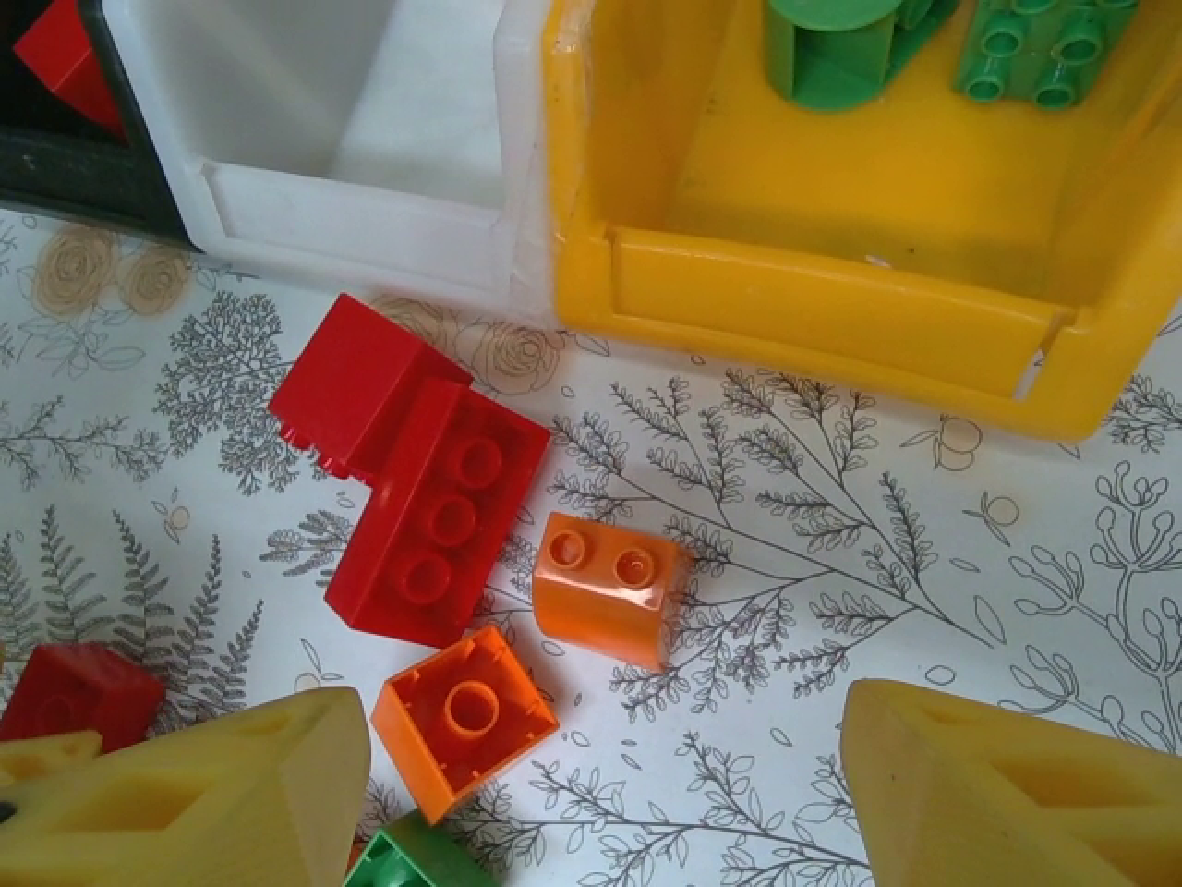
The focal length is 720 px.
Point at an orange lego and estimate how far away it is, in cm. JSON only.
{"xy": [610, 583], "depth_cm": 16.1}
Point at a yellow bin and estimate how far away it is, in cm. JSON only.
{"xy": [933, 248], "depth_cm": 18.6}
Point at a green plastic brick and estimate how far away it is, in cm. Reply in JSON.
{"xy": [1031, 50], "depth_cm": 17.1}
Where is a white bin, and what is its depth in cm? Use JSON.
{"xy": [342, 139], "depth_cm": 24.4}
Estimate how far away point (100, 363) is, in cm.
25.7
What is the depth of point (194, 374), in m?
0.244
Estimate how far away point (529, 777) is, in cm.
18.6
